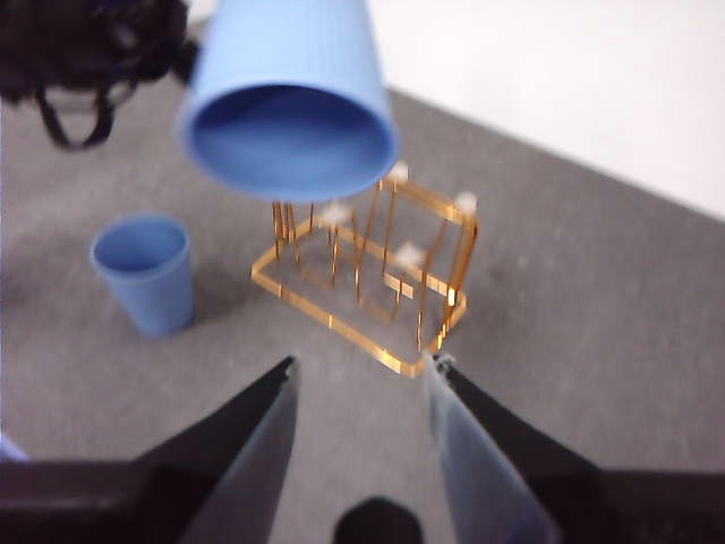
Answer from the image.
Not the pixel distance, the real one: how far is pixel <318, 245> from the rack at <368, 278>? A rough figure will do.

3 inches.

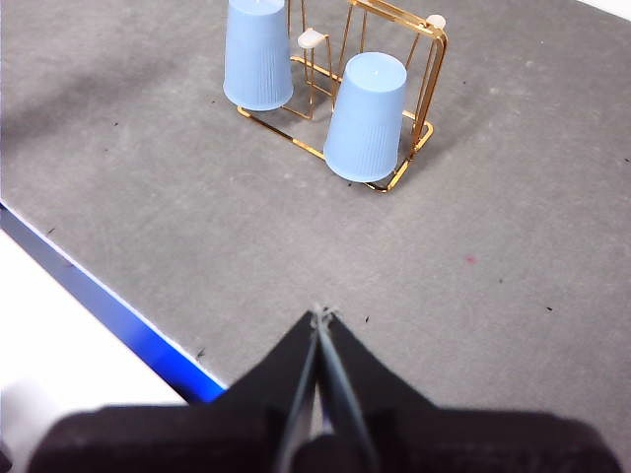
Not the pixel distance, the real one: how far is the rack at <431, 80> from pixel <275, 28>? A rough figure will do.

6 inches.

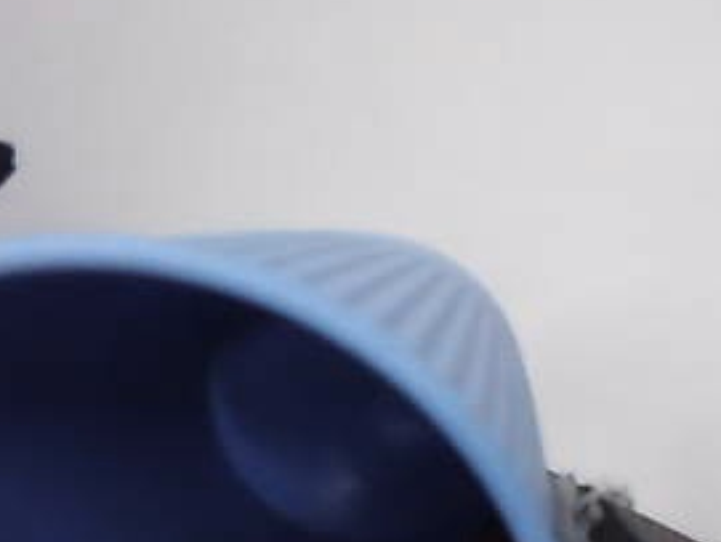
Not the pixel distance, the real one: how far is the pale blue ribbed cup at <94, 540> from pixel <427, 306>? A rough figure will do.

2 inches.

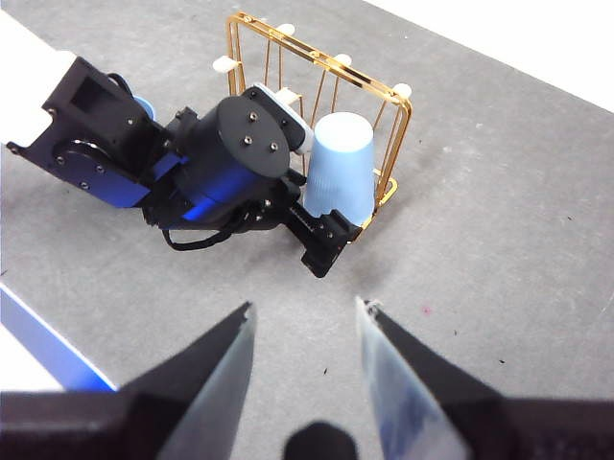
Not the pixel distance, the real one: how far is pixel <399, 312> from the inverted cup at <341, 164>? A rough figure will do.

7 inches.

